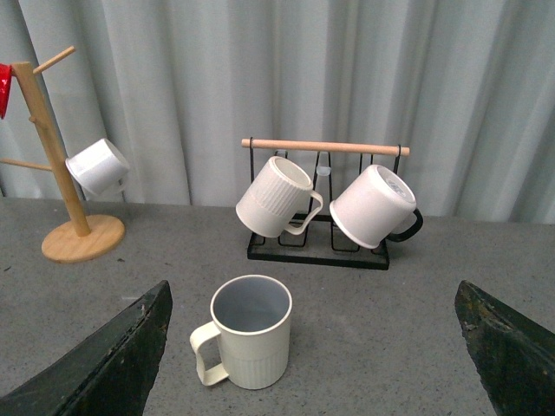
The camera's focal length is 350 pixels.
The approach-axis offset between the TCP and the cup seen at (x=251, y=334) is 5.7 inches.
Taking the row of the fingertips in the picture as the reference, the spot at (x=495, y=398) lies below it.
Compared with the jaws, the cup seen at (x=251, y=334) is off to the left.
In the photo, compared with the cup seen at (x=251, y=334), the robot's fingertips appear higher.
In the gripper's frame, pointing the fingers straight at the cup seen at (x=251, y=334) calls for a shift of 1.3 inches to the left and 7.4 inches down.
